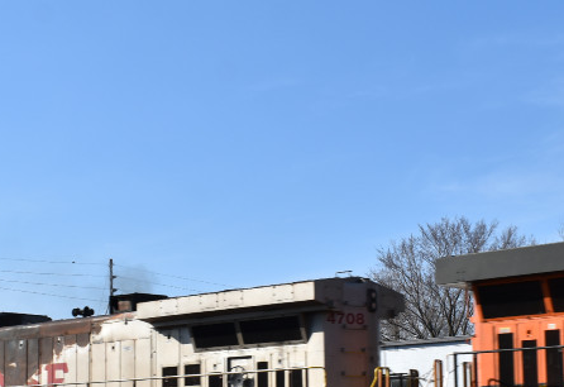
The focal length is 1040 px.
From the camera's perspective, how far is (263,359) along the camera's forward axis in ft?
54.1

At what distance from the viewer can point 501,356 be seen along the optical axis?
1419 centimetres

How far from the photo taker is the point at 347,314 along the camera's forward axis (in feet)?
53.7

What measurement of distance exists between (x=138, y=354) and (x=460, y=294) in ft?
104

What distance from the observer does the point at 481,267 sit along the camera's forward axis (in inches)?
568

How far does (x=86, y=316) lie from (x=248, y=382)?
4.08 metres

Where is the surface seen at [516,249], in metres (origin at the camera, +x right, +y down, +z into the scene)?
(3.22, 0.79, 14.45)

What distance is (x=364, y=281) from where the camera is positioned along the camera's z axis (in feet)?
55.8

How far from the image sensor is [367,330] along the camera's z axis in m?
16.8

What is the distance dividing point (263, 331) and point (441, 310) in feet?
108

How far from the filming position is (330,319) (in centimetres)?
1605

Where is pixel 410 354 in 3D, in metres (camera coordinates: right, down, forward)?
(3.58, 4.51, 28.88)

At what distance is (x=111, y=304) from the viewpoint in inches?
744

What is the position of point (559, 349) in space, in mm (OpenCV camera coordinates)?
(3687, 2085, 13847)

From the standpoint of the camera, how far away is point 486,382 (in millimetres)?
14173

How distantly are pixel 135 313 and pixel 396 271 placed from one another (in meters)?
34.9
